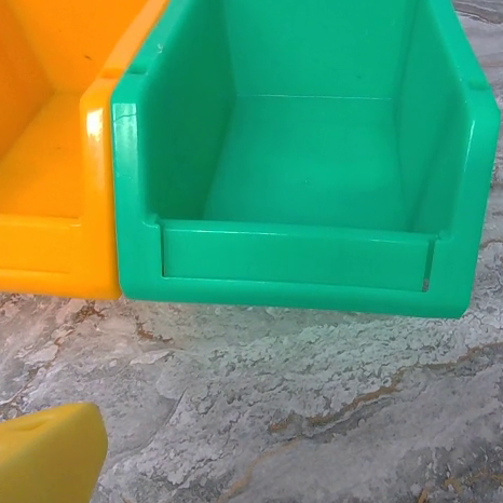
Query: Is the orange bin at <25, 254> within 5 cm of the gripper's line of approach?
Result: No
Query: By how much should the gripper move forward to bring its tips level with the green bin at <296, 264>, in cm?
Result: Looks like 5.9 cm.
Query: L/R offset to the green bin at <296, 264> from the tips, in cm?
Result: Estimate: 0.4 cm left.
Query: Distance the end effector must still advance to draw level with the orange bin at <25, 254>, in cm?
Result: Around 6.5 cm to go.
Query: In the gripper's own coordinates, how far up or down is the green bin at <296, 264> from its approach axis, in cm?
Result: About 0.9 cm up.
